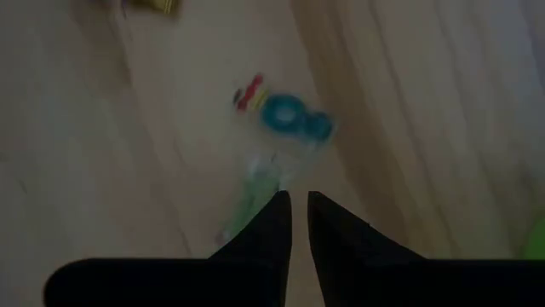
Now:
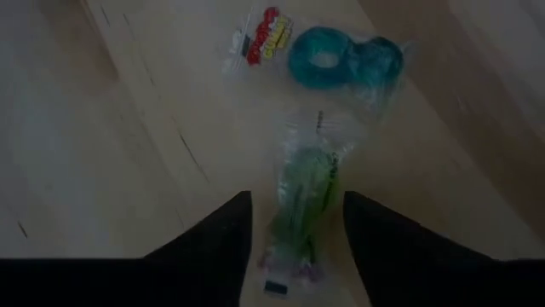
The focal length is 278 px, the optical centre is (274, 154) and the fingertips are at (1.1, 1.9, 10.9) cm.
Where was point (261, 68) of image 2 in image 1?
[245, 113]
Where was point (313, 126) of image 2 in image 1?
[269, 160]
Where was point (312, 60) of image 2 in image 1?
[277, 116]
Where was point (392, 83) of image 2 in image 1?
[321, 144]
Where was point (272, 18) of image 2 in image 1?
[258, 85]
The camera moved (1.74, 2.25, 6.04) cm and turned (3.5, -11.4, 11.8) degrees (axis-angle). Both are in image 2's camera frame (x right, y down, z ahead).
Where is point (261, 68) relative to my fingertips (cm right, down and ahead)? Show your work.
In image 1: (245, 113)
Lens distortion: small
With the camera's turn undone = (245, 113) rotated by (-3.5, 11.4, -11.8) degrees = (294, 131)
Shift in y = 131 - 68 = 63 px
Pixels from centre = 131 - 154 = -23 px
Depth = (focal length × move down - pixels from centre × move ahead) / shift = (278 × 2.25 - (-23) × 6.04) / 63 = (625.5 - (-138.92)) / 63 = 764.42 / 63 = 12.1 cm
Right of the camera = (x - centre x) × depth / focal length = (261 - 274) × 12.1 / 278 = -0.6 cm
Down from the camera = (y - centre y) × depth / focal length = (68 - 154) × 12.1 / 278 = -3.7 cm
Offset = (right, down, depth) - fingertips = (-0.6, -3.7, 12.1) - (1.1, 1.9, 10.9) = (-1.7, -5.6, 1.2) cm
Between the fingers? no
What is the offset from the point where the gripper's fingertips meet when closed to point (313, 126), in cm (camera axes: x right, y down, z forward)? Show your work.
In image 1: (269, 160)
Lens distortion: small
With the camera's turn undone = (269, 160) rotated by (-3.5, 11.4, -11.8) degrees = (328, 172)
Shift in y = 172 - 126 = 46 px
Pixels from centre = 172 - 154 = 18 px
Depth = (focal length × move down - pixels from centre × move ahead) / shift = (278 × 2.25 - 18 × 6.04) / 46 = (625.5 - 108.72) / 46 = 516.78 / 46 = 11.2 cm
Right of the camera = (x - centre x) × depth / focal length = (313 - 274) × 11.2 / 278 = 1.6 cm
Down from the camera = (y - centre y) × depth / focal length = (126 - 154) × 11.2 / 278 = -1.1 cm
Offset = (right, down, depth) - fingertips = (1.6, -1.1, 11.2) - (1.1, 1.9, 10.9) = (0.5, -3.0, 0.3) cm
Between the fingers? no
